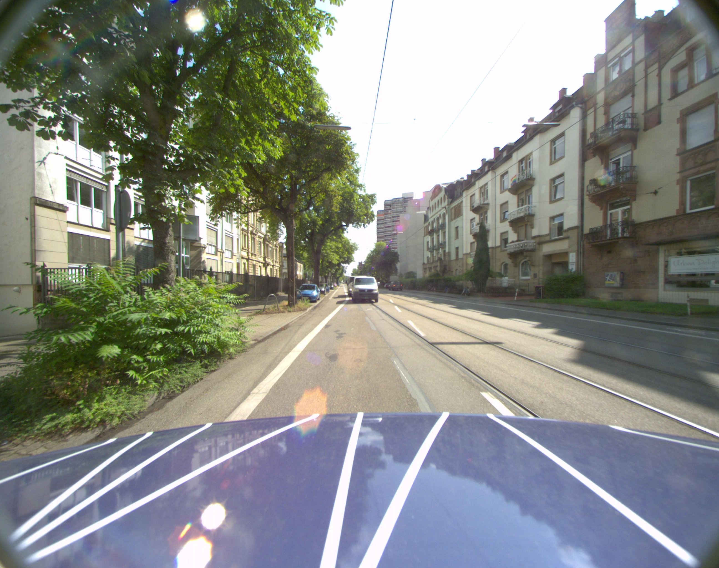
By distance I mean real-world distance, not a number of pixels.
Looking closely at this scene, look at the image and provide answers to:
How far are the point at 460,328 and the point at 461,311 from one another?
18.3 feet

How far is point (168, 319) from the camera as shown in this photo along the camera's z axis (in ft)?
12.8

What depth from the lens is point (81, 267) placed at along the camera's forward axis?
1252 centimetres

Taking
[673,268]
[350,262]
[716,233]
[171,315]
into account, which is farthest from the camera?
[350,262]

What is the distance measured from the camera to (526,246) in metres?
24.5

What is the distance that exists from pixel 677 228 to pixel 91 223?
105 feet

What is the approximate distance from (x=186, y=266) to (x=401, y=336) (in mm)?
21729

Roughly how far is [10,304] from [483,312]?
77.0 ft

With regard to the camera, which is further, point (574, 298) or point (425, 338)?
point (574, 298)

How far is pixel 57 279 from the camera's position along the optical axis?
1096 centimetres

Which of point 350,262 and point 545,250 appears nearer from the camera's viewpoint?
point 545,250

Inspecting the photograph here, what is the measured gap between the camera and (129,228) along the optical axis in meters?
15.2

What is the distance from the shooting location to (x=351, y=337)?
747 cm

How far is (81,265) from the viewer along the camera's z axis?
12.5 metres

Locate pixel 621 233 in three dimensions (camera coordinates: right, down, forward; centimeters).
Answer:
(1814, -373, 1756)

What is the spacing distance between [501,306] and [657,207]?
10.6 m

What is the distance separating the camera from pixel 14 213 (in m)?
11.4

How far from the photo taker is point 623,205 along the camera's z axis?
65.2 ft

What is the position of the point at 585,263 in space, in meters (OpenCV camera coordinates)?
(17.73, -1.88, 19.93)

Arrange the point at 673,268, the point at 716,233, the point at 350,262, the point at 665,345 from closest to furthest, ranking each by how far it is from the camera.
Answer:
the point at 665,345 < the point at 716,233 < the point at 673,268 < the point at 350,262

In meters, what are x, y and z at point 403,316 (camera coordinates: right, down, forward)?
(1.97, 1.37, 11.66)

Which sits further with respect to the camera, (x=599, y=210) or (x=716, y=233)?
(x=599, y=210)

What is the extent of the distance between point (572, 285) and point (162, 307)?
2484cm
